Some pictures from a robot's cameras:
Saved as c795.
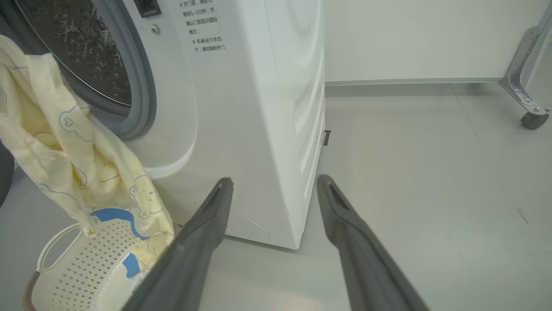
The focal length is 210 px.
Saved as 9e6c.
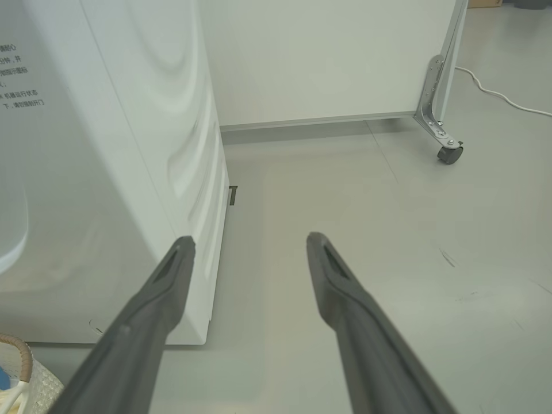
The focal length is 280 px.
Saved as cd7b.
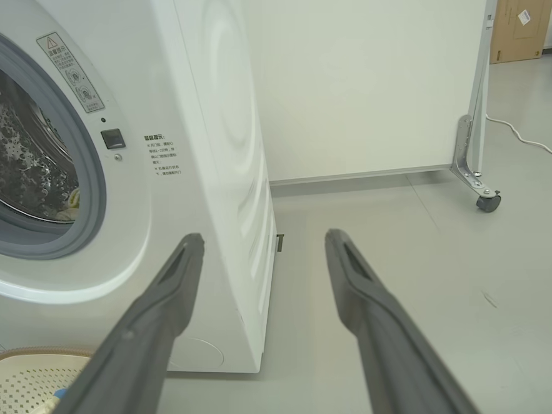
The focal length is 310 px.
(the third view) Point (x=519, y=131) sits 122.0 centimetres from the camera.
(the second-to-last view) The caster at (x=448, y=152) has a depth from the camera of 77.9 centimetres.
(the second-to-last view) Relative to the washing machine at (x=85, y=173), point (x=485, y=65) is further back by 102.3 centimetres.
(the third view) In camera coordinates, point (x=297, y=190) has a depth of 109.2 centimetres.
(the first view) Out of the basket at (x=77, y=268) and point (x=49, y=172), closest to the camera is point (x=49, y=172).
